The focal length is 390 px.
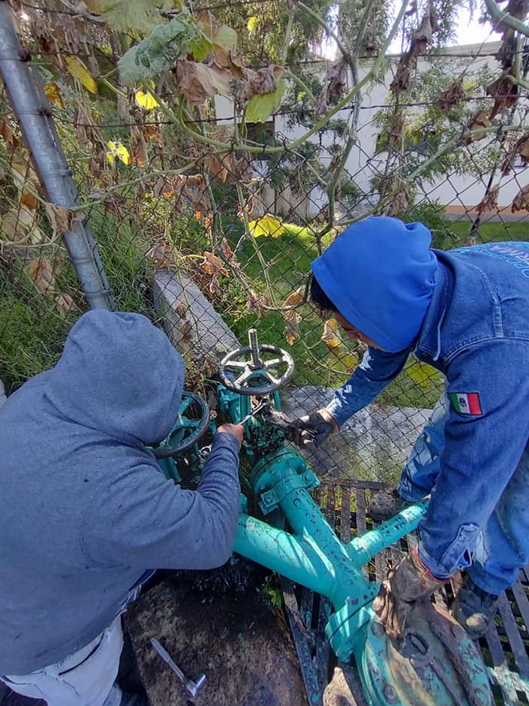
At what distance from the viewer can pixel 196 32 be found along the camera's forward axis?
99 centimetres

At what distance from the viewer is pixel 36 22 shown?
4.02ft

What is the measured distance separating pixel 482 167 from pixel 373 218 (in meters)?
2.97

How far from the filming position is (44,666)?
120cm

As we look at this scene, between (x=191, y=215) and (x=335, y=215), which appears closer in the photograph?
(x=335, y=215)

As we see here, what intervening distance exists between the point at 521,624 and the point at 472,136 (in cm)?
198

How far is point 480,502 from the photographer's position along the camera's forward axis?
1.08 metres

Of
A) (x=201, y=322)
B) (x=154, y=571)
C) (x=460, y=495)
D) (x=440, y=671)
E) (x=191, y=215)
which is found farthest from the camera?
(x=201, y=322)

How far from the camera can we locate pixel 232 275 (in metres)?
3.33

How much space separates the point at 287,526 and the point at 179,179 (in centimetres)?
175

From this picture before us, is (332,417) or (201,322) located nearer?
(332,417)

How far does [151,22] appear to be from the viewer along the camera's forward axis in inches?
43.8

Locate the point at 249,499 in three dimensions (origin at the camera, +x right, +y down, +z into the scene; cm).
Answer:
(-8, 79, 214)

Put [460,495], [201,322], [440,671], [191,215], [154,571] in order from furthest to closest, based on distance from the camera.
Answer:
[201,322] > [191,215] > [154,571] > [440,671] > [460,495]

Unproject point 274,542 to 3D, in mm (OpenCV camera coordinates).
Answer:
(39, 763, 1586)

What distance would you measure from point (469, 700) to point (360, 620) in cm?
37

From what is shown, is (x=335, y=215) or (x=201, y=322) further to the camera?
(x=201, y=322)

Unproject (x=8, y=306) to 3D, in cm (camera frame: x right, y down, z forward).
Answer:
(-167, -30, 258)

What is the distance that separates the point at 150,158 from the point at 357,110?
41.0 inches

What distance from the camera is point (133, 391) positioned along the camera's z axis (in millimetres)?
1005

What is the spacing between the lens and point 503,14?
1045 mm

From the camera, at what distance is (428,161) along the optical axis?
54.3 inches

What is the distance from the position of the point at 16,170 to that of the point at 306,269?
323 cm
